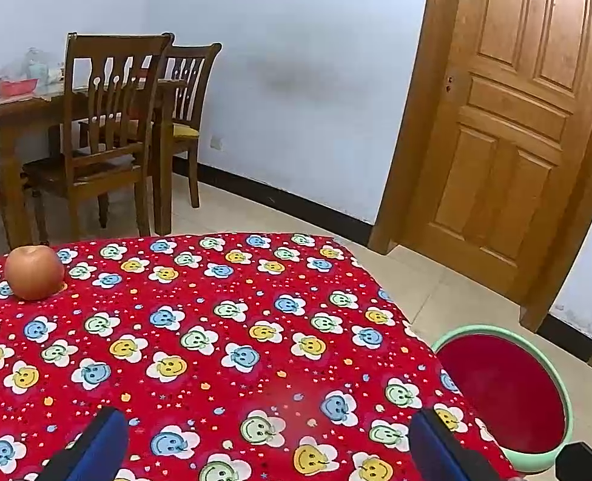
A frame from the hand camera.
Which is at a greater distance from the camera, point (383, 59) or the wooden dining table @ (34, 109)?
point (383, 59)
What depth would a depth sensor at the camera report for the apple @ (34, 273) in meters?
0.35
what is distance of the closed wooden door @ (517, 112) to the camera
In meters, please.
1.50
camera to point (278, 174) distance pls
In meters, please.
2.13
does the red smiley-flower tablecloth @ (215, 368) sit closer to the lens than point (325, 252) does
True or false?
true
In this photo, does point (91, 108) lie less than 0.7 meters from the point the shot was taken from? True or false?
false
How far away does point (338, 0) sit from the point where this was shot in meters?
1.59
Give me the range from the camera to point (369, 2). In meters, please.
1.52
